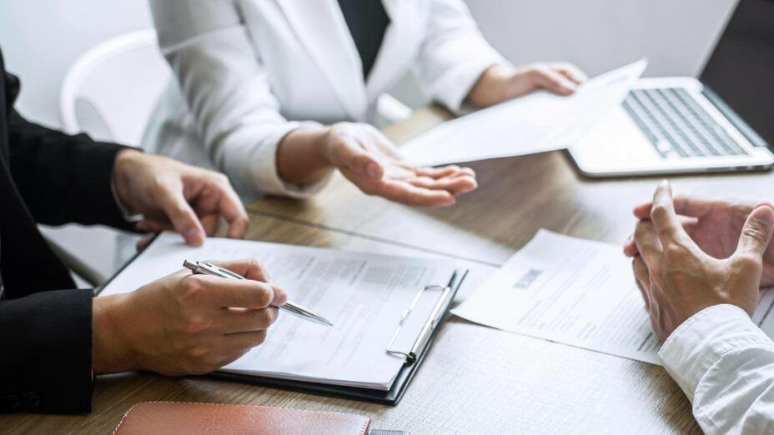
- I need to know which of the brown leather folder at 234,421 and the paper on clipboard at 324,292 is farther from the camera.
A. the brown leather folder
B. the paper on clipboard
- B. the paper on clipboard
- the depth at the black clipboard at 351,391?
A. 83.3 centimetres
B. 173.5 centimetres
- A. 83.3 centimetres
